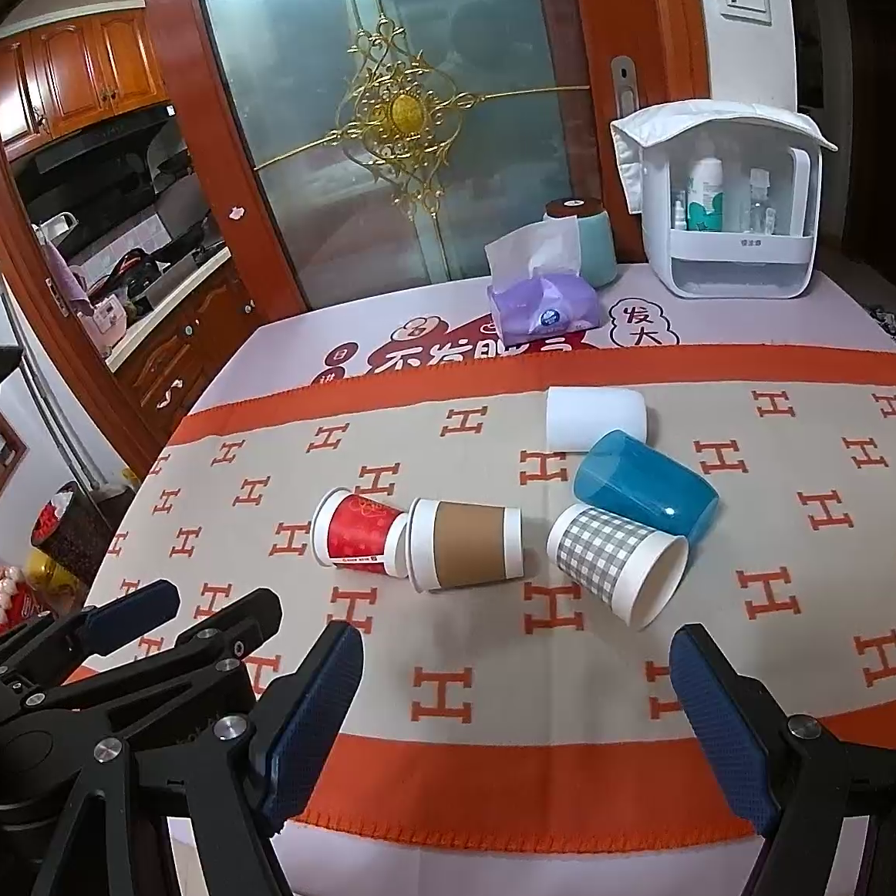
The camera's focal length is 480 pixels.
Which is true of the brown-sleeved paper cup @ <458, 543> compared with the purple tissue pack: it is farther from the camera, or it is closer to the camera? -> closer
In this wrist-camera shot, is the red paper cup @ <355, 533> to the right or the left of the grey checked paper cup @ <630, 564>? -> left
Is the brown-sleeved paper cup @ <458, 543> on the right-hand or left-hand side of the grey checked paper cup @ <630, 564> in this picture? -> left
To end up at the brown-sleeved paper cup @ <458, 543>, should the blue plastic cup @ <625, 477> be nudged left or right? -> left
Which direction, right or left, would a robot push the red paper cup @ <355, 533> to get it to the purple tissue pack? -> right
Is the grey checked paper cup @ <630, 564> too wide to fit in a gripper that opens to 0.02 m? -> Yes.
